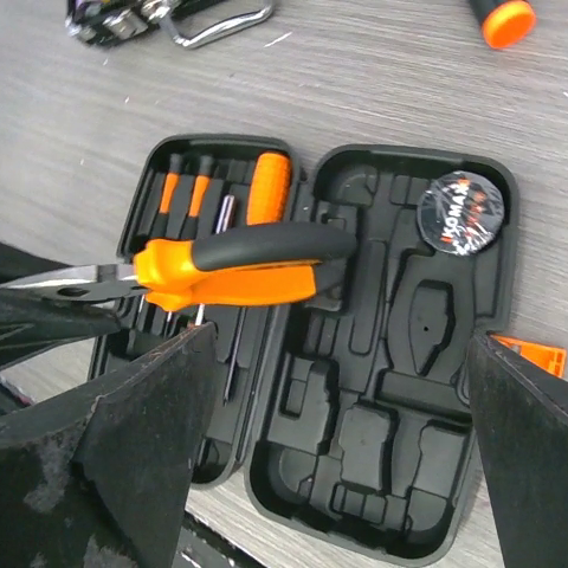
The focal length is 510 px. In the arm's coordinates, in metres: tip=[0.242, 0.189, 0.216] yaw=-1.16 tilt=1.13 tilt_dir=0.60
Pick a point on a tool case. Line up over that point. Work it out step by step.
Tool case: pixel (341, 425)
Going straight down, the gripper lands at: (458, 374)
Gap right in the picture ≈ -0.076 m
Gap up in the picture ≈ -0.034 m
Picture right, in the arm's axes = (cos(yaw), sin(yaw)) = (cos(-1.16), sin(-1.16)) = (0.399, -0.917)
Picture up, in the arm's axes = (-sin(yaw), cos(yaw)) = (0.917, 0.399)
Move = gap right × picture right + gap up × picture up = -0.076 × (0.399, -0.917) + (-0.034) × (0.917, 0.399) = (-0.062, 0.056) m
Target = tip + move = (0.242, 0.189) + (-0.062, 0.056) = (0.180, 0.245) m
Length of the move = √((-0.062)² + 0.056²) = 0.084 m
Lined up already (within 0.02 m)? 0.084 ≥ 0.02, so no
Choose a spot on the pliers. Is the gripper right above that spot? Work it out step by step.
Pliers: pixel (257, 265)
Going straight down, the gripper lands at: (458, 374)
Gap right in the picture ≈ -0.054 m
Gap up in the picture ≈ 0.038 m
Picture right, in the arm's axes = (cos(yaw), sin(yaw)) = (cos(-1.16), sin(-1.16)) = (0.399, -0.917)
Picture up, in the arm's axes = (-sin(yaw), cos(yaw)) = (0.917, 0.399)
Move = gap right × picture right + gap up × picture up = -0.054 × (0.399, -0.917) + 0.038 × (0.917, 0.399) = (0.013, 0.065) m
Target = tip + move = (0.242, 0.189) + (0.013, 0.065) = (0.255, 0.254) m
Length of the move = √(0.013² + 0.065²) = 0.066 m
Lined up (within 0.02 m)? 0.066 ≥ 0.02, so no
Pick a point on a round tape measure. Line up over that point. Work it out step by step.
Round tape measure: pixel (459, 207)
Going straight down, the gripper lands at: (458, 374)
Gap right in the picture ≈ 0.011 m
Gap up in the picture ≈ 0.101 m
Picture right, in the arm's axes = (cos(yaw), sin(yaw)) = (cos(-1.16), sin(-1.16)) = (0.399, -0.917)
Picture up, in the arm's axes = (-sin(yaw), cos(yaw)) = (0.917, 0.399)
Move = gap right × picture right + gap up × picture up = 0.011 × (0.399, -0.917) + 0.101 × (0.917, 0.399) = (0.097, 0.030) m
Target = tip + move = (0.242, 0.189) + (0.097, 0.030) = (0.339, 0.219) m
Length of the move = √(0.097² + 0.030²) = 0.102 m
Lined up already (within 0.02 m)? 0.102 ≥ 0.02, so no
